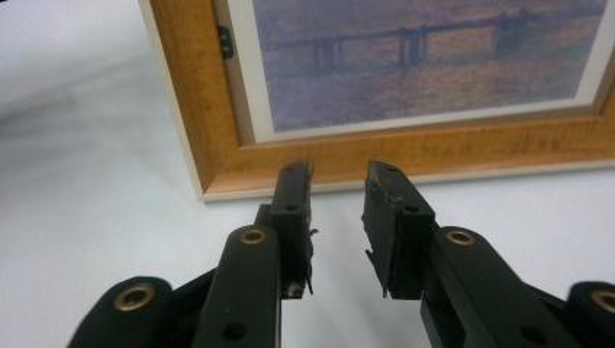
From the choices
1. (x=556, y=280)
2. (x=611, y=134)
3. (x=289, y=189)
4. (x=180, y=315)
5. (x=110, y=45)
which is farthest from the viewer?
(x=110, y=45)

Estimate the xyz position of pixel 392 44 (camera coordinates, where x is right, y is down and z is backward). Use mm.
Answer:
(39, -60, -145)

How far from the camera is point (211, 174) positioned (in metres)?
0.177

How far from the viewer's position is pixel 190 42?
0.462ft

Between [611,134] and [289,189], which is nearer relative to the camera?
[289,189]

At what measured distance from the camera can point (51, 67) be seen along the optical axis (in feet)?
0.888

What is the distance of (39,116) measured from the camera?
9.15 inches

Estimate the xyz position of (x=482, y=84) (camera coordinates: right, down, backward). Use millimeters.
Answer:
(87, -44, -156)

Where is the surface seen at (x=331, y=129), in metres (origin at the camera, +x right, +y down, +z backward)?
(0.013, -0.023, -0.167)

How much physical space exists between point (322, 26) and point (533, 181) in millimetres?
148

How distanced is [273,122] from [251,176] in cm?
3.4

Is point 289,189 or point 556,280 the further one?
point 556,280

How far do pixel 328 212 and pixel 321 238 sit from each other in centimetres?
1.6

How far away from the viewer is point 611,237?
0.160 meters

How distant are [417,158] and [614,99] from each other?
0.101 meters

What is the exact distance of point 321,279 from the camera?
152 millimetres

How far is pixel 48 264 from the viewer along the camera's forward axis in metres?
0.162

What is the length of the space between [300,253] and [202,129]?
108 mm

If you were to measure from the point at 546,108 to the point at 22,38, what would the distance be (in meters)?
0.432

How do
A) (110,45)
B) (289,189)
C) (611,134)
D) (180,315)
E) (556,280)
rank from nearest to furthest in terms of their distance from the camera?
1. (180,315)
2. (289,189)
3. (556,280)
4. (611,134)
5. (110,45)

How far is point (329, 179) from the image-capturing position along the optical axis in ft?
0.583

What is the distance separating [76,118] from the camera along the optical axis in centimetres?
22.9
